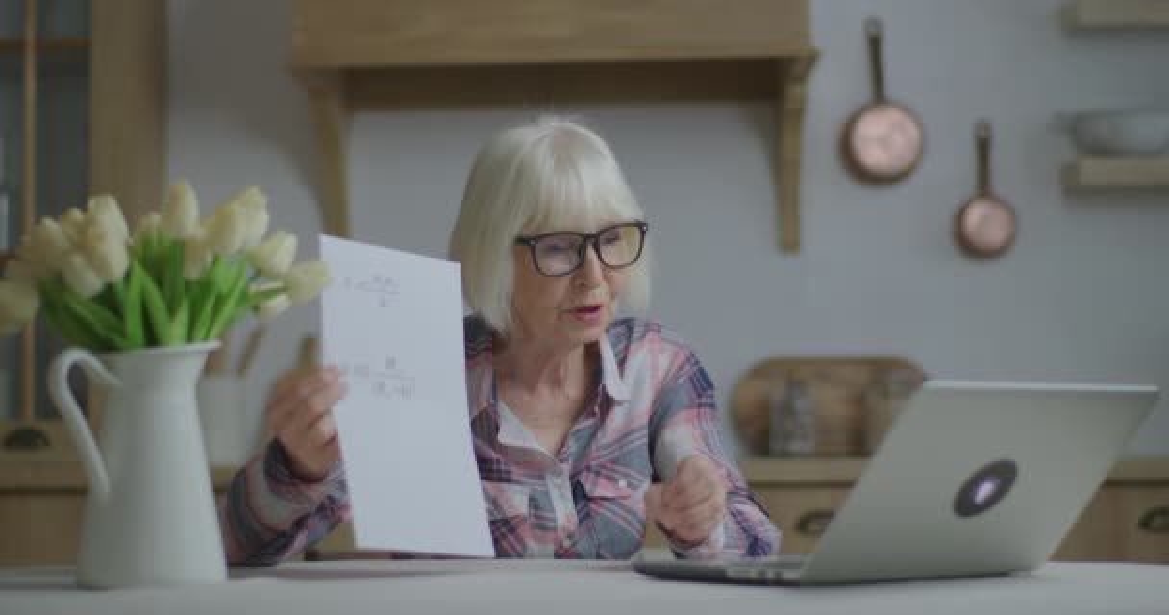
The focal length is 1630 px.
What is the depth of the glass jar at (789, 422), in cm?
327.9
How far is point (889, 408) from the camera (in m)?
3.273
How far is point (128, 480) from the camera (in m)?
1.144
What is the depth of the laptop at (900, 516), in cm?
112.5
